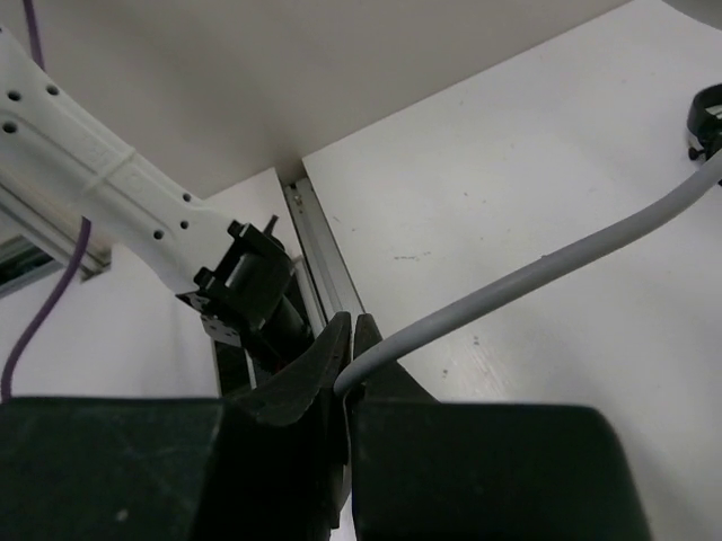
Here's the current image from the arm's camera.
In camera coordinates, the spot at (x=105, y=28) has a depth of 0.474 m.
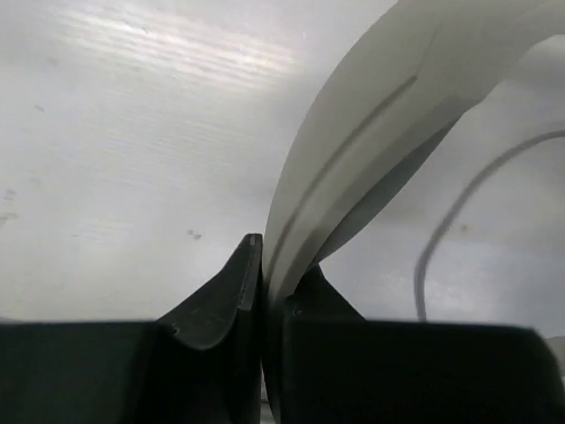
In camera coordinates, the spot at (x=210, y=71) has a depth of 0.264 m.
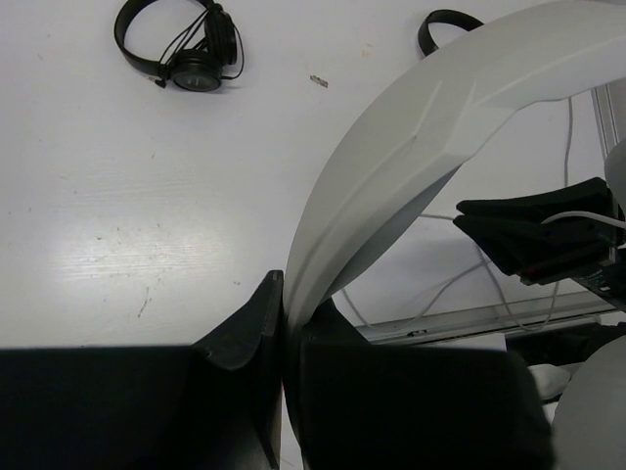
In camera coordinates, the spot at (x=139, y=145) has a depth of 0.529 m.
